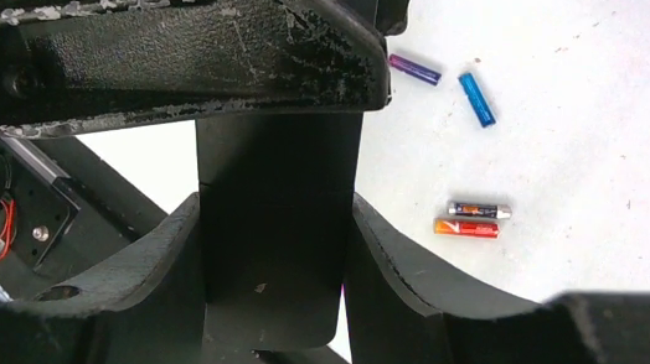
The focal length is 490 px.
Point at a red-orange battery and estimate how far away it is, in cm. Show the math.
Pixel: (449, 228)
Endpoints: (434, 226), (498, 231)
Size in pixels = √((498 - 434)² + (231 - 226)²) = 64 px
True size ≈ 4.4 cm
Depth = focal length × true size / size in pixels = 490 × 4.4 / 64 = 33.7 cm
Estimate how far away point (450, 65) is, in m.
0.378
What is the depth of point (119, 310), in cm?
6.5
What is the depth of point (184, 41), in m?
0.091
